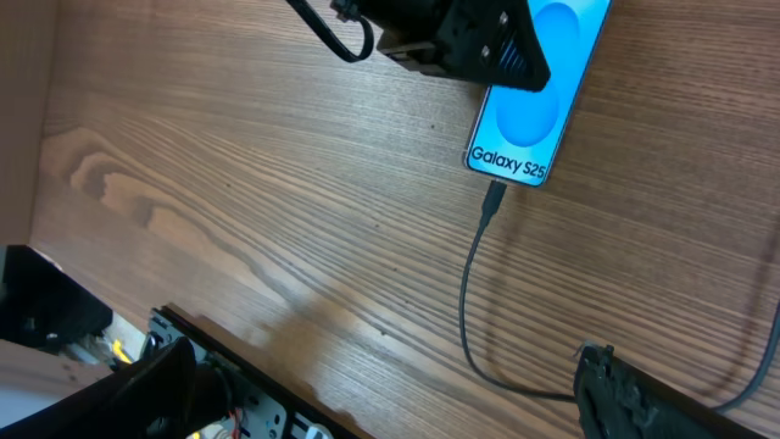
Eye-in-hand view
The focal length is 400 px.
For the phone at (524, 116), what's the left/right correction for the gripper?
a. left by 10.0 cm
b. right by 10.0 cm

b

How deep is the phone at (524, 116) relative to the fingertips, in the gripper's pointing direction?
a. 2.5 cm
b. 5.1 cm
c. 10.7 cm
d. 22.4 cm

d

